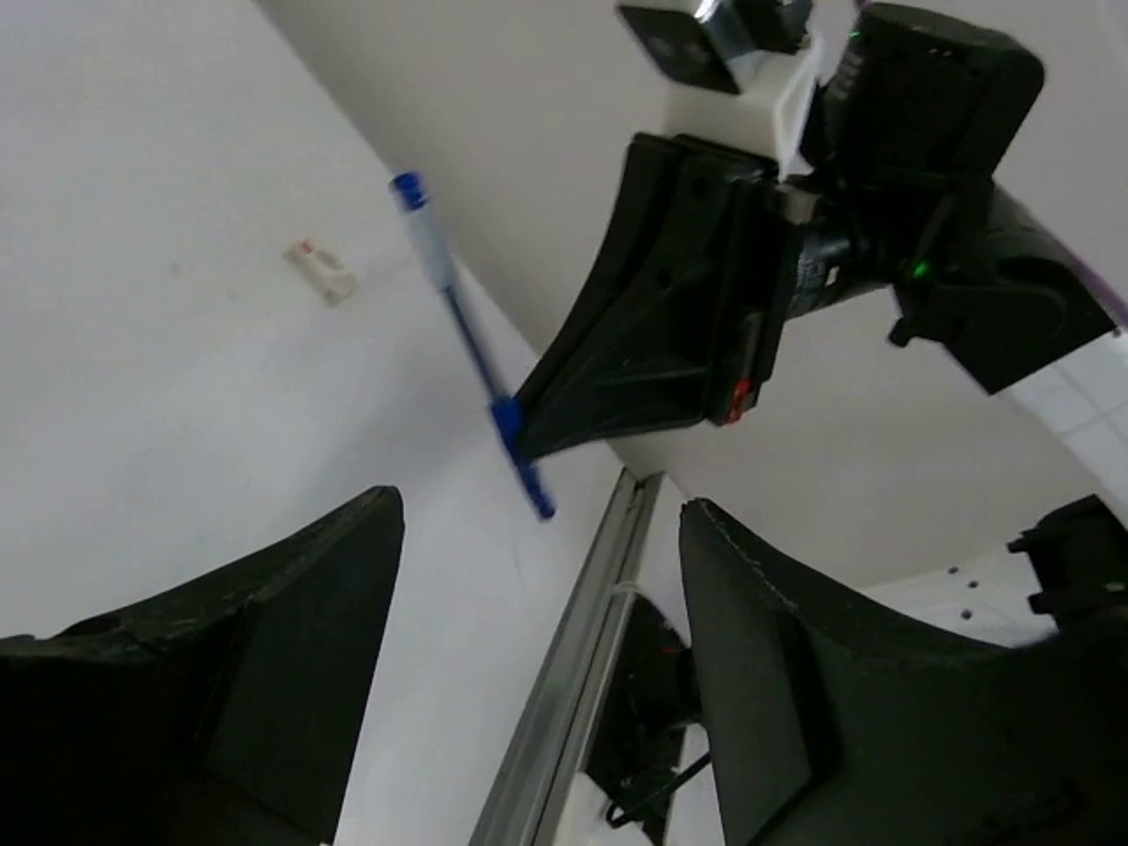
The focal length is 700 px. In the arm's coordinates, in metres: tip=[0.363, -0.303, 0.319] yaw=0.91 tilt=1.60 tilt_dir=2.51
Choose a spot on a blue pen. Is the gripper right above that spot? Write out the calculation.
Blue pen: pixel (503, 406)
Spot straight below the gripper: (60, 771)
Gap right in the image ≈ 0.026 m
Gap up in the image ≈ 0.079 m
Image right, in the arm's axes = (cos(yaw), sin(yaw)) = (cos(0.91), sin(0.91)) = (0.614, 0.790)
Image up, in the arm's axes = (-sin(yaw), cos(yaw)) = (-0.790, 0.614)
Move = gap right * image right + gap up * image up = 0.026 * (0.614, 0.790) + 0.079 * (-0.790, 0.614) = (-0.046, 0.069) m
New position = tip + move = (0.363, -0.303) + (-0.046, 0.069) = (0.317, -0.234) m
Distance to move = sqrt((-0.046)^2 + 0.069^2) = 0.083 m
Lined up (within 0.02 m)? 0.083 >= 0.02, so no
